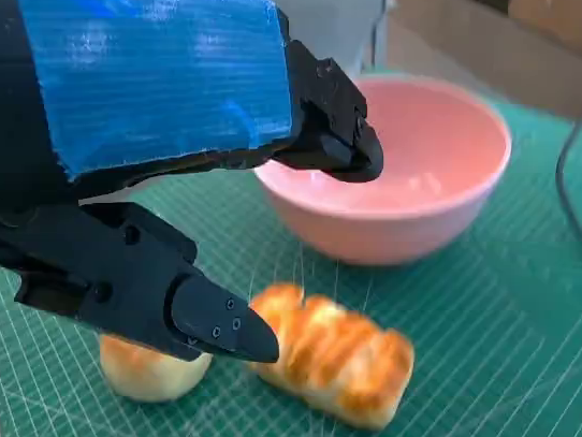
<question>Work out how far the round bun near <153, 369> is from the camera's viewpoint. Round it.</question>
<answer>Close to 26 centimeters.</answer>
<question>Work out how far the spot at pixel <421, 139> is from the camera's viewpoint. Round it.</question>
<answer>Close to 39 centimeters.</answer>
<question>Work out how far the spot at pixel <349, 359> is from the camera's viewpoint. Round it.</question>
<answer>Close to 24 centimeters.</answer>
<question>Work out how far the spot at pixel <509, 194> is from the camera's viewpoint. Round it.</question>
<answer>Close to 39 centimeters.</answer>
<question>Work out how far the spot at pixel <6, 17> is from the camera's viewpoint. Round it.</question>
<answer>Close to 5 centimeters.</answer>
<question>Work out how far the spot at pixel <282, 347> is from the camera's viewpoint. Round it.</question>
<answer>Close to 26 centimeters.</answer>
